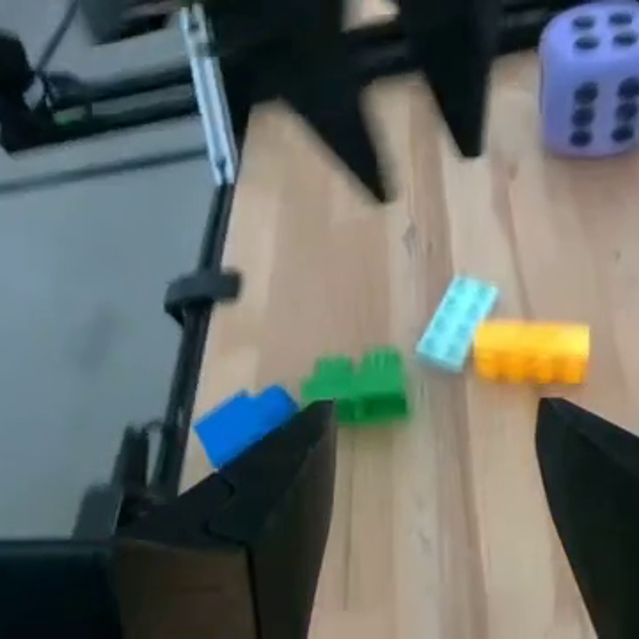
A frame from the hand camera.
Between the yellow brick at (528, 352) and the blue brick at (469, 300), the greater distance from the camera belongs to the blue brick.
